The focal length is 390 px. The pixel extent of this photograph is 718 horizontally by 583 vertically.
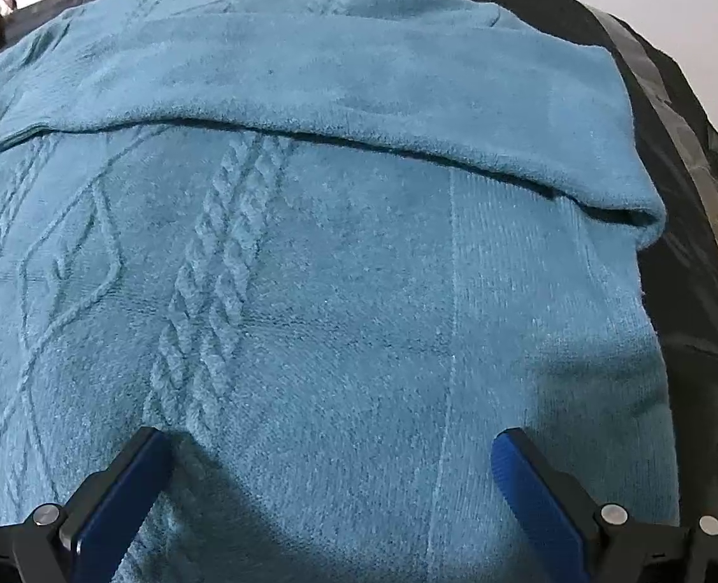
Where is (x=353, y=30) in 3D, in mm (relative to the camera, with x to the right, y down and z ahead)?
(1, -130, 164)

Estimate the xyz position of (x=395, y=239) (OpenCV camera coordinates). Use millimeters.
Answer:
(12, -18, 132)

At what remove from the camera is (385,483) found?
0.333 ft

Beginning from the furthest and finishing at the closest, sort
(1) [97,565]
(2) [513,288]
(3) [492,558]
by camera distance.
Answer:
(2) [513,288]
(3) [492,558]
(1) [97,565]

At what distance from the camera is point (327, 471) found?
0.102 m

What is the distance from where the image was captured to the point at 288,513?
0.096 metres

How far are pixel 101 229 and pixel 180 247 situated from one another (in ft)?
0.120

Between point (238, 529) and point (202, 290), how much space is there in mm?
75

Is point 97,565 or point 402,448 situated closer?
point 97,565

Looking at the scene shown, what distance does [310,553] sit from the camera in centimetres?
9.2

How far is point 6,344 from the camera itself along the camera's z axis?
10.3cm

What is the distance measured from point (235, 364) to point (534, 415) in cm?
9.4

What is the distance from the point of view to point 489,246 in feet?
0.440

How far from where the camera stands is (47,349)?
104 mm

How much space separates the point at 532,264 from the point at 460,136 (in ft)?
0.185

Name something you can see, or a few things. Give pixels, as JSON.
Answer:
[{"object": "dark cover", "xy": [708, 202]}]

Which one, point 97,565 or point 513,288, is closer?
point 97,565

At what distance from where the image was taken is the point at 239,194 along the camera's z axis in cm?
13.3
